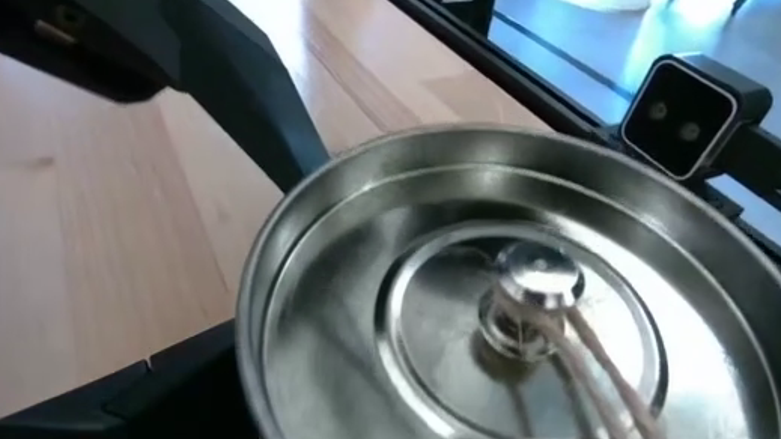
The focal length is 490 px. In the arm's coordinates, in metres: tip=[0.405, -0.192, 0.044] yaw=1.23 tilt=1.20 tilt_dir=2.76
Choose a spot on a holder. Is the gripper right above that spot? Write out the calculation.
Holder: pixel (536, 310)
Going straight down, the gripper lands at: (464, 324)
Offset right in the picture ≈ 0.005 m
Offset up in the picture ≈ -0.020 m (measured parallel to the ground, though from here the point appears above the landing spot)
Picture right, in the arm's axes = (cos(yaw), sin(yaw)) = (cos(1.23), sin(1.23)) = (0.334, 0.942)
Picture up, in the arm's axes = (-sin(yaw), cos(yaw)) = (-0.942, 0.334)
Move = offset right × picture right + offset up × picture up = 0.005 × (0.334, 0.942) + (-0.020) × (-0.942, 0.334) = (0.021, -0.002) m
New position = tip + move = (0.405, -0.192) + (0.021, -0.002) = (0.426, -0.194) m
Distance to move = √(0.021² + (-0.002)²) = 0.021 m
Lined up (within 0.02 m)? 0.021 ≥ 0.02, so no
